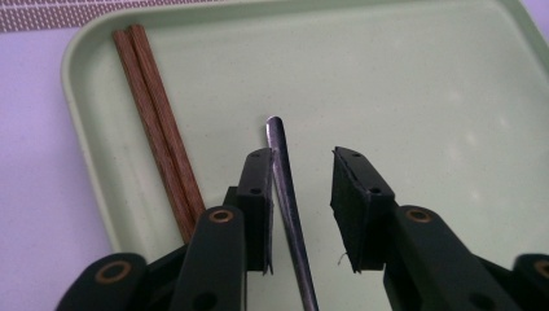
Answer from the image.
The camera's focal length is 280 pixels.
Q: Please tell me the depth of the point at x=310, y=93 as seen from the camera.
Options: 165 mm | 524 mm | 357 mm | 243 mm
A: 165 mm
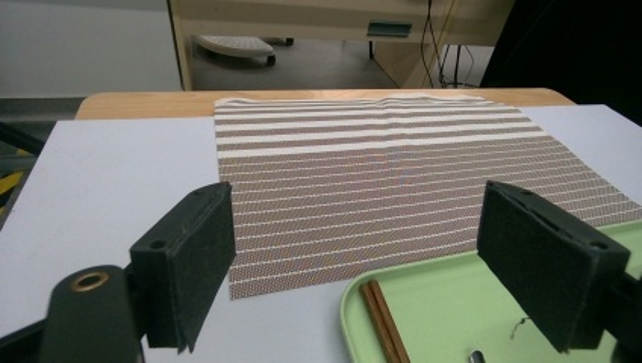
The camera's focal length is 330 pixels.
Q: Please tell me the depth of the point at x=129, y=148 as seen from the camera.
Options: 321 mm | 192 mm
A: 321 mm
